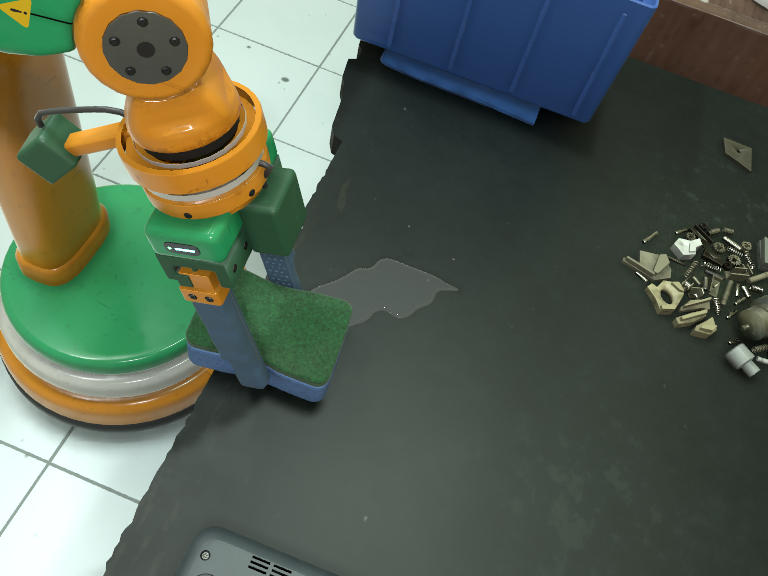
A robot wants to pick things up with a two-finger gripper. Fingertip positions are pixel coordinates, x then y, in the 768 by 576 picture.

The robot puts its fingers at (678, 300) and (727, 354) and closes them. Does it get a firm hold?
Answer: No

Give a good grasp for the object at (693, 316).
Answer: [[684, 309], [708, 345]]

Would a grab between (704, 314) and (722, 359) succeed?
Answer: No

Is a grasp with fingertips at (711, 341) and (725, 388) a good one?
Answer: No

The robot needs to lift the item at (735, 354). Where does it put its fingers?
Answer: [[703, 371], [767, 356]]

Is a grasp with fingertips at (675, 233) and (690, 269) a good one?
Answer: Yes

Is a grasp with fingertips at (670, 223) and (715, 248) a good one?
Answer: No

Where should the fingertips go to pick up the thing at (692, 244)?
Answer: [[660, 237], [706, 264]]

